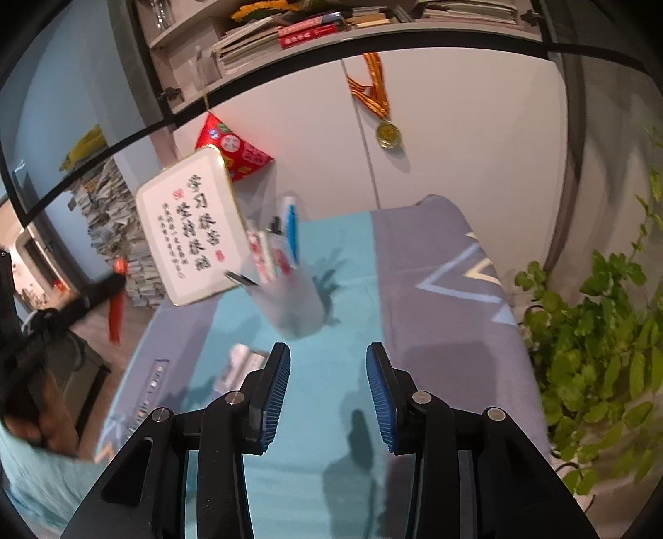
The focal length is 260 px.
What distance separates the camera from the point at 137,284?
1.255 m

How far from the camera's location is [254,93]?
458mm

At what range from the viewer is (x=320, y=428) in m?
0.213

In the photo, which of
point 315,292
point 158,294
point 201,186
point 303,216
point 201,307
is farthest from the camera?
point 158,294

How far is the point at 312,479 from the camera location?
175mm

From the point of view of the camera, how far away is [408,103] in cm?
42.8

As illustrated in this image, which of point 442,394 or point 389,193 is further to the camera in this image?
point 389,193

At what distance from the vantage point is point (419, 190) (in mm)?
576

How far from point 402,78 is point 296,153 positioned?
0.312 m

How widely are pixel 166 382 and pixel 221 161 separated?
1.144 ft

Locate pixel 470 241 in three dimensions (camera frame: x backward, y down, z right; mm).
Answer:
(-333, -61, 208)

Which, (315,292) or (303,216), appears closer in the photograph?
(315,292)

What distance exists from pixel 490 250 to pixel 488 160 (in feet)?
0.897

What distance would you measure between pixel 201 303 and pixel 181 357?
111 mm

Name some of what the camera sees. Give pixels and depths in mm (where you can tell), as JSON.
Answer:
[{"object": "translucent pen cup", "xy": [290, 298], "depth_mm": 258}, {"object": "green plant", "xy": [601, 352]}, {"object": "tablecloth", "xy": [434, 269], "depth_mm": 317}]

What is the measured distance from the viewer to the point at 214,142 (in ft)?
1.570

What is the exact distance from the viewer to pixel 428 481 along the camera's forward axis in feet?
0.140

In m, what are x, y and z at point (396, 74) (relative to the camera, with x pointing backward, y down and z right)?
(-0.386, -0.435, 0.139)
